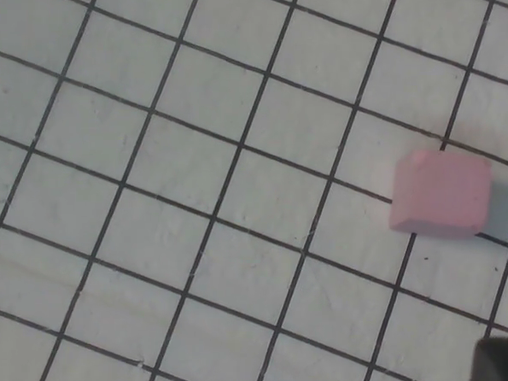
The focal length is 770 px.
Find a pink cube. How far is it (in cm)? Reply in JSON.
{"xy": [443, 178], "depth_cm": 35.2}
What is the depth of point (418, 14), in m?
0.404
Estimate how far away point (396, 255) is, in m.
0.382
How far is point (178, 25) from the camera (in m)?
0.398
